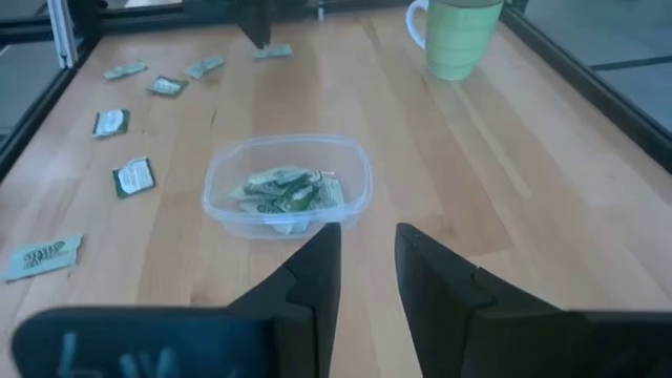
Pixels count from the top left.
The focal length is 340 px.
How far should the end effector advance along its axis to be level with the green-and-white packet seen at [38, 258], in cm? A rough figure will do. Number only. 17
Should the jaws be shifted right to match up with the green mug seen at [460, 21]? Yes
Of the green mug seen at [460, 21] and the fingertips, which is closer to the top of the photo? The green mug seen at [460, 21]
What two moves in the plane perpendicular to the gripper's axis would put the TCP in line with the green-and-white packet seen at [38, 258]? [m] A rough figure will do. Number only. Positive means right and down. [-0.28, 0.11]
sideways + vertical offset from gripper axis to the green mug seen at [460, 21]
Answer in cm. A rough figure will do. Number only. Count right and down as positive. [14, -10]
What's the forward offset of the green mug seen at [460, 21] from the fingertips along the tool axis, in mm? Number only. 352
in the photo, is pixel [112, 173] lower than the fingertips No
